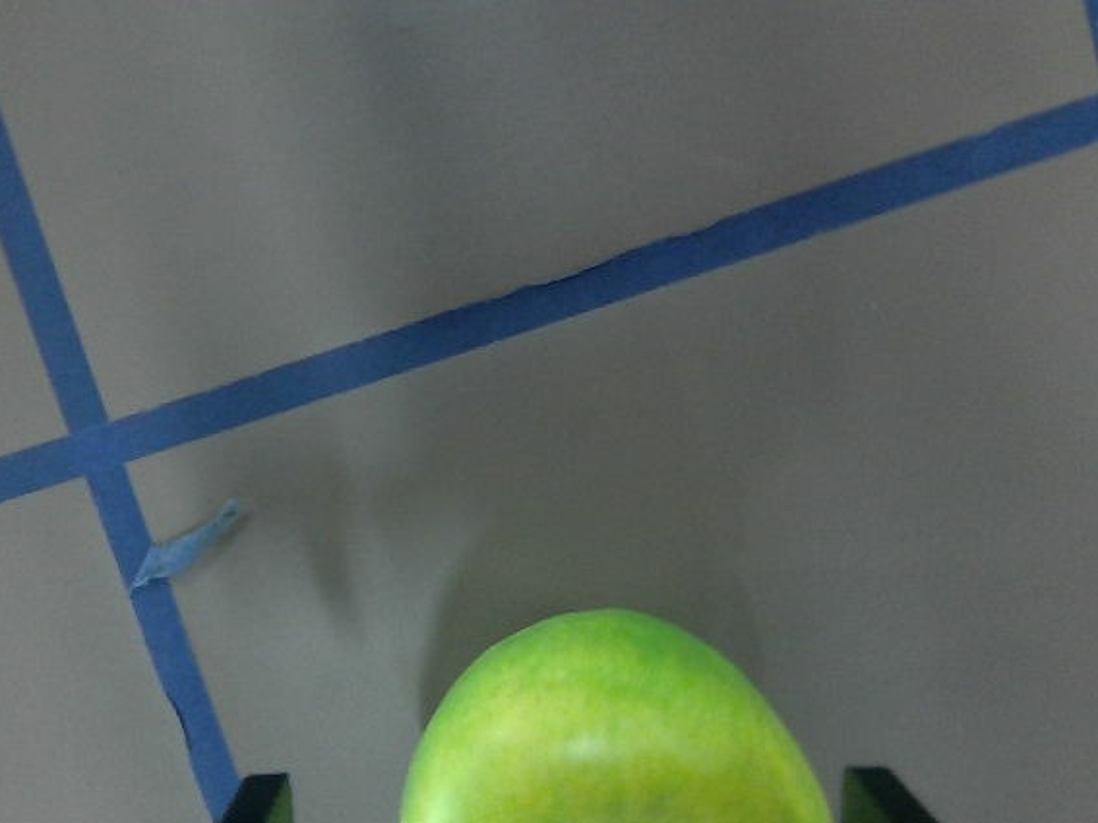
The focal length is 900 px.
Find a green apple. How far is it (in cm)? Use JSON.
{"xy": [605, 783], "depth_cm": 14.9}
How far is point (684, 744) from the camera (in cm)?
15.2
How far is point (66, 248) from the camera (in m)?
0.194
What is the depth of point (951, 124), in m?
0.191
